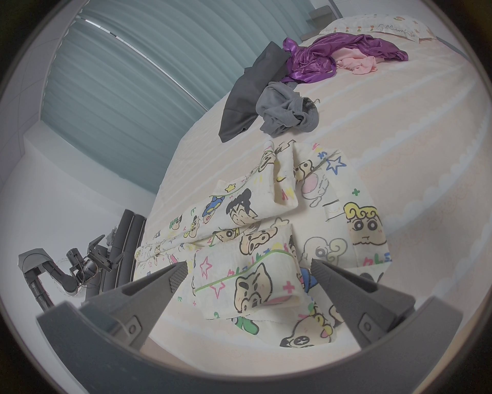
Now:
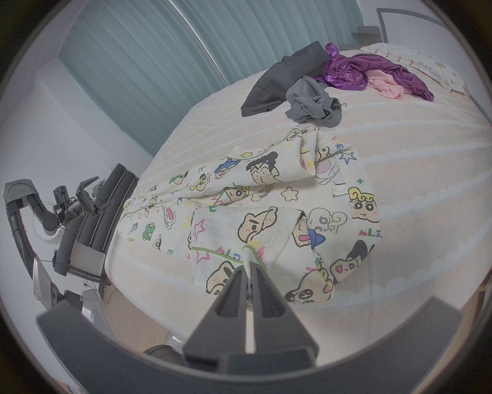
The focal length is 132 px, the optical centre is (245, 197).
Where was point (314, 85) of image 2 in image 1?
[280, 89]
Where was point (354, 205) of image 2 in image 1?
[354, 225]
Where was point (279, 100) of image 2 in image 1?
[253, 115]
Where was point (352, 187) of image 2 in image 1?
[348, 202]
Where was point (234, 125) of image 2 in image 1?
[216, 154]
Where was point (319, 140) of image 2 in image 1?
[298, 155]
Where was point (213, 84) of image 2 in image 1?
[193, 113]
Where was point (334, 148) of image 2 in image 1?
[317, 159]
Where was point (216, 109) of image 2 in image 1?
[199, 139]
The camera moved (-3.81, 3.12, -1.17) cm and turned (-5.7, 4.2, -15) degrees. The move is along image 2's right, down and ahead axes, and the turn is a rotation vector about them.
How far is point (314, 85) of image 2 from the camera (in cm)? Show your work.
Match in image 1: (280, 89)
Lens distortion: too large to triangulate
Estimated depth ≈ 21.5 cm
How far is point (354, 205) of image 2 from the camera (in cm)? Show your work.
Match in image 1: (354, 225)
Lens distortion: too large to triangulate
Estimated depth ≈ 12.2 cm
